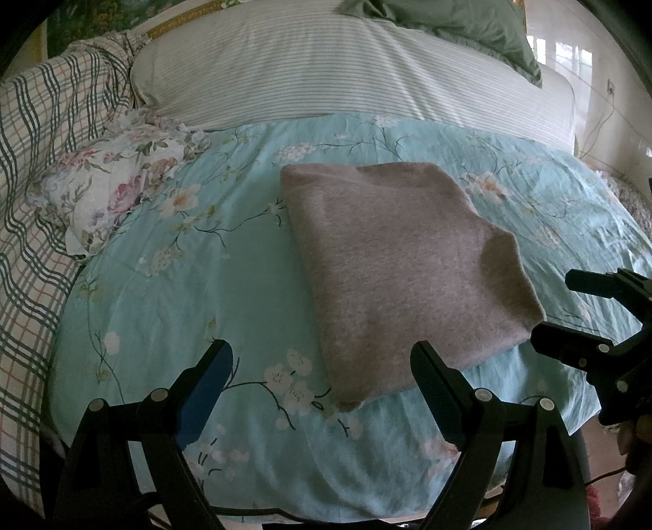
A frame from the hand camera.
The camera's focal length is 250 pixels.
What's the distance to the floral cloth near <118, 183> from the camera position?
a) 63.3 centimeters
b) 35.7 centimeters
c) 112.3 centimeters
b)

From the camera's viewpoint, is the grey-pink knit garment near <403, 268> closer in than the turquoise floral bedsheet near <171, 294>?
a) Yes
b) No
a)

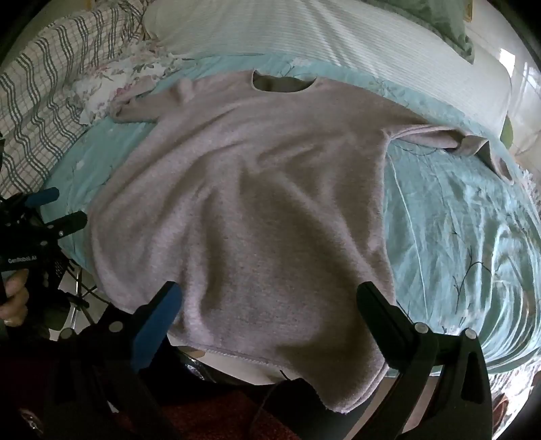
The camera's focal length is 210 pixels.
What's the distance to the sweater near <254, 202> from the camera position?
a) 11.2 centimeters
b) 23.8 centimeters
b)

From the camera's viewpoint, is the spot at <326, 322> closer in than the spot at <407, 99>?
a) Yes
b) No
a)

